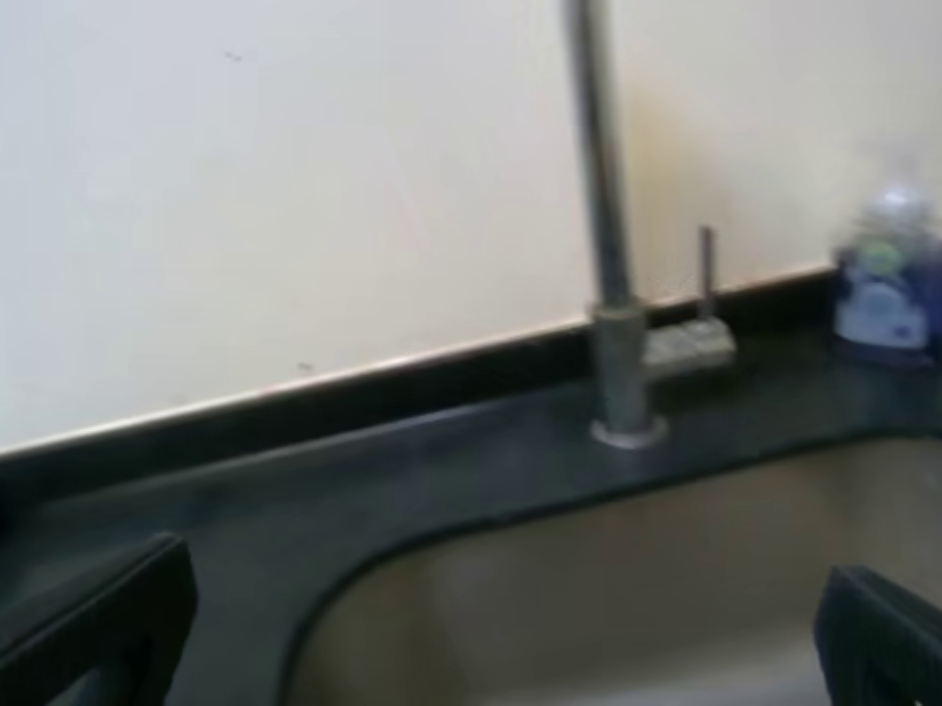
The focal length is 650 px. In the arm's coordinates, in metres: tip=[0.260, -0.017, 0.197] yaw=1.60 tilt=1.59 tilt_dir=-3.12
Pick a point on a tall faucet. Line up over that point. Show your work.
Tall faucet: at (605, 234)
Where the gripper would land: below the picture
Error right in the picture: about 0.045 m
Error up in the picture: about 0.315 m
Picture right, in the arm's axes = (cos(yaw), sin(yaw)) = (cos(1.60), sin(1.60)) = (-0.029, 1.000)
Picture up, in the arm's axes = (-sin(yaw), cos(yaw)) = (-1.000, -0.029)
Move = error right * picture right + error up * picture up = 0.045 * (-0.029, 1.000) + 0.315 * (-1.000, -0.029) = (-0.316, 0.036) m
Goal = tip + move = (0.260, -0.017) + (-0.316, 0.036) = (-0.056, 0.019) m
Length of the move = sqrt((-0.316)^2 + 0.036^2) = 0.318 m
Lined up before moving (within 0.02 m)? 0.318 >= 0.02, so no
